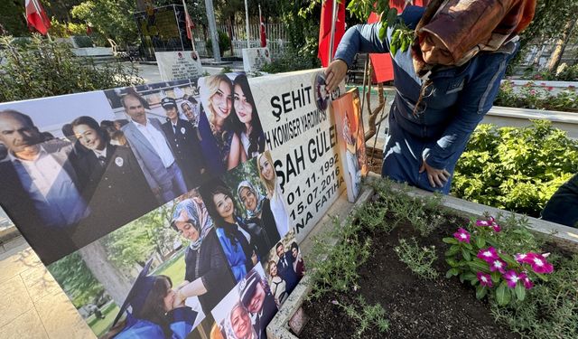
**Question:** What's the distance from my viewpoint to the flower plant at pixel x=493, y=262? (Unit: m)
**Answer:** 0.867

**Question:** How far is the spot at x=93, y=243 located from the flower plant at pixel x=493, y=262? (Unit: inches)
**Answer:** 39.0

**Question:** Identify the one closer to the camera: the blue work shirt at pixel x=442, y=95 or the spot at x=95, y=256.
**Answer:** spot at x=95, y=256

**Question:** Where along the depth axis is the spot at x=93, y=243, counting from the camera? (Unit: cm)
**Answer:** 53.9

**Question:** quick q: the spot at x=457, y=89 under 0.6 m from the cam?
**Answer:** No.

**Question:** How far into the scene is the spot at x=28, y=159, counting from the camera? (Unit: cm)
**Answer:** 48.6

